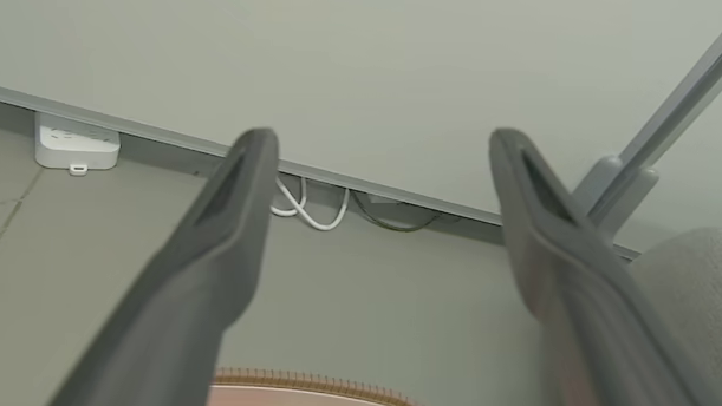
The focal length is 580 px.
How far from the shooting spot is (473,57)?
694 millimetres

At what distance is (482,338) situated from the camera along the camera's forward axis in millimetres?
822

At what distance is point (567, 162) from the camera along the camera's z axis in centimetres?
83.5

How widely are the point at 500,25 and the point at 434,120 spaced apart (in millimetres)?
159

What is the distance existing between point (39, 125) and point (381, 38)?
0.439 meters

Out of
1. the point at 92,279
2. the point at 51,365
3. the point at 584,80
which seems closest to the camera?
the point at 51,365

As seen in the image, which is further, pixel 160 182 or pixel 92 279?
pixel 160 182

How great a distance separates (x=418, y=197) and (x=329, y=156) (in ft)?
0.514

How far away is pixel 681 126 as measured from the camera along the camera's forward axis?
2.618ft

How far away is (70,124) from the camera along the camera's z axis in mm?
737

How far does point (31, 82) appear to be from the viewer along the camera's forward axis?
677 millimetres

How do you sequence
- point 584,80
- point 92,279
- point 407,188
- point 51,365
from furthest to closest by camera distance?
1. point 407,188
2. point 584,80
3. point 92,279
4. point 51,365

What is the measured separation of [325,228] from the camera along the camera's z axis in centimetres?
84.6

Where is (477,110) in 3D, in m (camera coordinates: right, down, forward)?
(0.156, -0.124, 0.755)

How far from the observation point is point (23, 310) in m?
0.604

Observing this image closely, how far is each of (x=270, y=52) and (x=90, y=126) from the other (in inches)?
10.49

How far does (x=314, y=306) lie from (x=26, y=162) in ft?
1.291

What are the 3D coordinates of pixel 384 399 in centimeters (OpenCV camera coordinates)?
(2.0, 16.0, 50.7)

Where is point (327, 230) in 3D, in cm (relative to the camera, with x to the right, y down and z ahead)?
(-4.7, 3.7, 84.6)

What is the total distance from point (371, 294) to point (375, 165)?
17.2 centimetres

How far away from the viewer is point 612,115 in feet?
2.555

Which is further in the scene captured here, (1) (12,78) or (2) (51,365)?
(1) (12,78)
